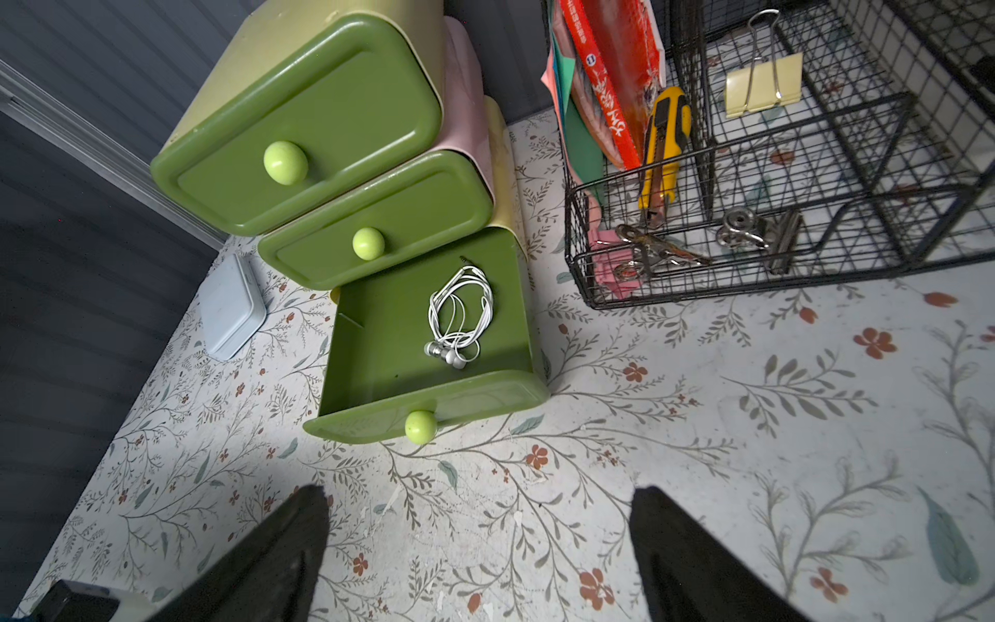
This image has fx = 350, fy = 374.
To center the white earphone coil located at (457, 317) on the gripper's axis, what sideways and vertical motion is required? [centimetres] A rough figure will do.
The gripper should go 3 cm to the left and 7 cm down.

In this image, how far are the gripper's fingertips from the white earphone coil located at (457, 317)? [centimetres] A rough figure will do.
Distance is 25 cm.

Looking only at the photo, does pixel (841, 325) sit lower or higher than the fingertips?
In the photo, pixel (841, 325) appears higher than the fingertips.

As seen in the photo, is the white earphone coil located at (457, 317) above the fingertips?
Yes.

